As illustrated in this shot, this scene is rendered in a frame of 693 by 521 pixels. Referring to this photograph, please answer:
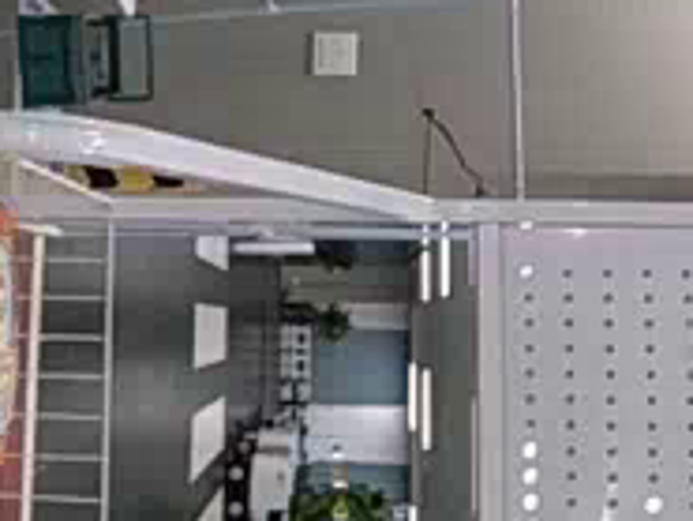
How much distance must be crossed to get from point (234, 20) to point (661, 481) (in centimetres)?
196.5

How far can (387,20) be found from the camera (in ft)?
7.384

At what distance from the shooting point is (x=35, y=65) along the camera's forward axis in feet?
5.607

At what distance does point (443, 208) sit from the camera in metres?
0.538

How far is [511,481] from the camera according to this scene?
21.12 inches

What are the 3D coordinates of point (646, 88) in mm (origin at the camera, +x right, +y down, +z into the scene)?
(784, -460, 2238)

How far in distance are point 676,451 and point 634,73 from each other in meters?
1.893

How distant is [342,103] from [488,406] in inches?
70.12

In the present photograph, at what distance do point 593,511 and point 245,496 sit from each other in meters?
8.695

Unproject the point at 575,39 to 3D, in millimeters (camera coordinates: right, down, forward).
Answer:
(608, -599, 2249)

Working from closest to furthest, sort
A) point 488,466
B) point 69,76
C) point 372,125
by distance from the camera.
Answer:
1. point 488,466
2. point 69,76
3. point 372,125

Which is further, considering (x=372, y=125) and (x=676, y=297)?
(x=372, y=125)

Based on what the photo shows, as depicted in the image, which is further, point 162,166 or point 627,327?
point 627,327

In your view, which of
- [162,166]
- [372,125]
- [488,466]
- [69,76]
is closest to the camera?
[162,166]

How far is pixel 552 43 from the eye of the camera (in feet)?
7.376

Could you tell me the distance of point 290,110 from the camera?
2.235 metres

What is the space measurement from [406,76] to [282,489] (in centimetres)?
723.1

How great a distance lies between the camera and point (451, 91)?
224.1cm

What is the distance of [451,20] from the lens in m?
2.253

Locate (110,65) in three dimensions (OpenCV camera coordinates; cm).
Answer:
(-55.6, -45.9, 183.9)

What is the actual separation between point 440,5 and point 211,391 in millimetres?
6258

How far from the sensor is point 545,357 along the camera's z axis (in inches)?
21.30
